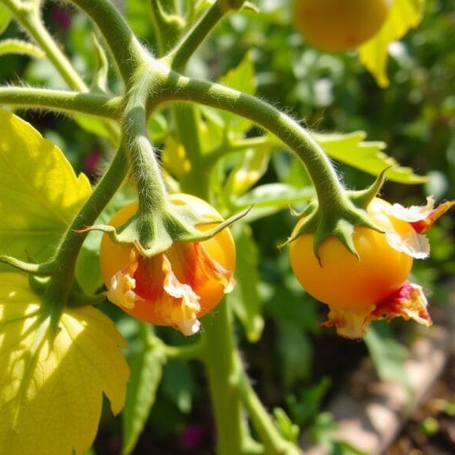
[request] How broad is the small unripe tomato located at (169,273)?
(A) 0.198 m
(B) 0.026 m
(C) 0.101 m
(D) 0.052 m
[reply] B
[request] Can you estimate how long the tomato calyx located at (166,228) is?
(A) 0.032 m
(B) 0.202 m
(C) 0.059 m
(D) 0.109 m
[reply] A
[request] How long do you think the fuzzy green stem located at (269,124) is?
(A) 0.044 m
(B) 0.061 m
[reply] A
